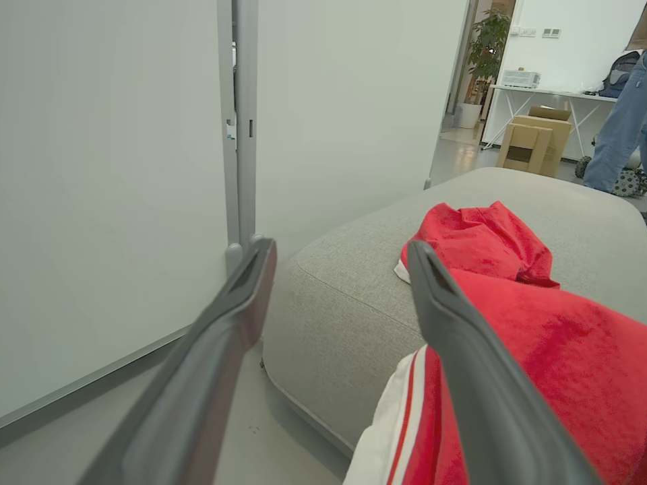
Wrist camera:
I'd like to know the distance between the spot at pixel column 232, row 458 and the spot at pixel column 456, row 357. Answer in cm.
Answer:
61.4 centimeters
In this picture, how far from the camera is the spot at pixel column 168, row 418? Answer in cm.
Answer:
5.8 centimeters
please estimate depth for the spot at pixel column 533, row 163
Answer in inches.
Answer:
96.4 inches
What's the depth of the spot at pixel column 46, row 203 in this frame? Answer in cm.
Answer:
45.3 centimeters
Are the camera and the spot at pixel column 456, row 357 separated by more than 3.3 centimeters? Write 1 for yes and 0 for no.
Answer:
1
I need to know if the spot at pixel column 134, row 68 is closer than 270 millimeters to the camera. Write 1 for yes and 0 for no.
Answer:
0
